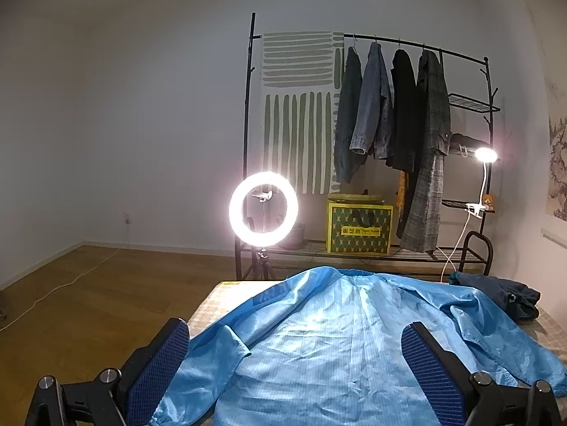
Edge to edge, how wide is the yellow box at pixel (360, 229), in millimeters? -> Maybe 332 mm.
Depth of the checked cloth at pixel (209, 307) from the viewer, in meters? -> 0.75 m or so.
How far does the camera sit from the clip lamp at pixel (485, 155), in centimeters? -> Roughly 92 cm.
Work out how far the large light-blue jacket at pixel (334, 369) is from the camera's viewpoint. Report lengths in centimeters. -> 48 cm.
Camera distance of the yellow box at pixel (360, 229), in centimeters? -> Roughly 129 cm.
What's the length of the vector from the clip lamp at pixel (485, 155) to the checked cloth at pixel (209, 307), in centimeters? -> It's about 134 cm.
